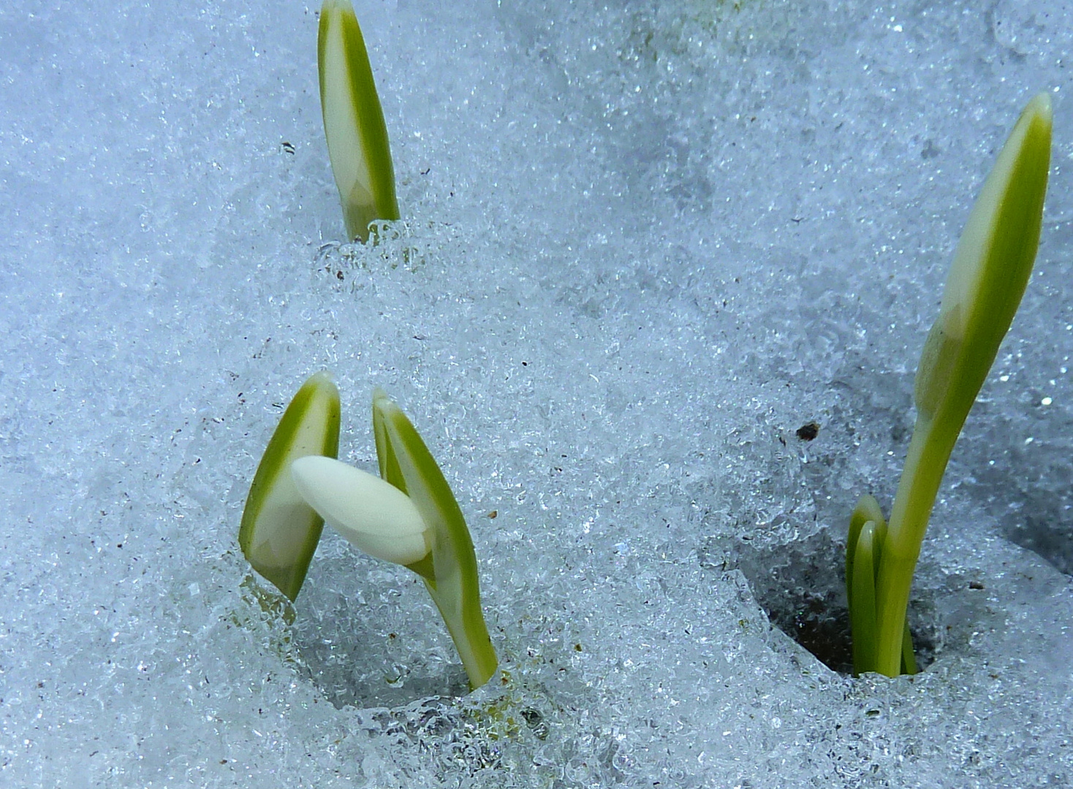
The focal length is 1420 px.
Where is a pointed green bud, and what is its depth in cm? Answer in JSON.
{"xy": [990, 270], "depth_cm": 16.8}
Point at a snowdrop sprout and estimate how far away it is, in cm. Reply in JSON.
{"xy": [949, 380], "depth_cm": 17.9}
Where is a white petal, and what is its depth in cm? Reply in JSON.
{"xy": [362, 508], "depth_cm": 16.6}
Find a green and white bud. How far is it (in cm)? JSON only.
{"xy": [277, 497], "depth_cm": 18.5}
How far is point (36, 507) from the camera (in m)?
0.210
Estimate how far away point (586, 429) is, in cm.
22.5
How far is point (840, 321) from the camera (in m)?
0.246
